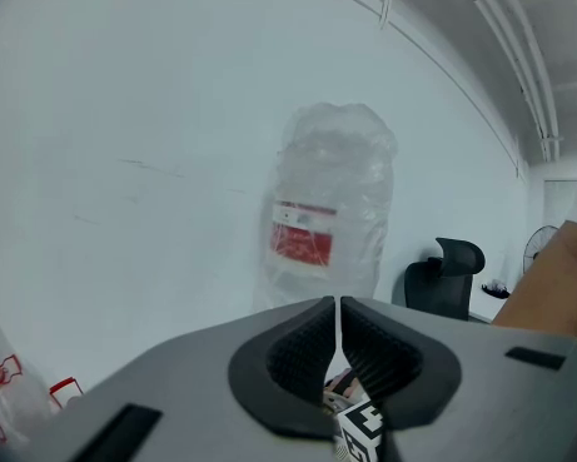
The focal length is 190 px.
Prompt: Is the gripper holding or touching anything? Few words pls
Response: Nothing that I can see

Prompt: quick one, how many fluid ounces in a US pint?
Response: A US pint is 16 US fluid ounces.

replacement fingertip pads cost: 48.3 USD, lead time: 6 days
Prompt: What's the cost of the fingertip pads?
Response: 48.3 USD

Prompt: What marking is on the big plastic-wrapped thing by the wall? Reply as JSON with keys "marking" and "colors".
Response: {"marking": "label", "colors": ["red", "white"]}

Prompt: How much farther from the camera is the surface at 451,153 than the point at 326,202? Answer in m. Just the number.
Response: 0.389

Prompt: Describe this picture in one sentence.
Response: A wrist-camera view of a room with a white wall, a tall plastic-wrapped object, a dark office chair, a fan and some brown cardboard, with a black gripper in the foreground.

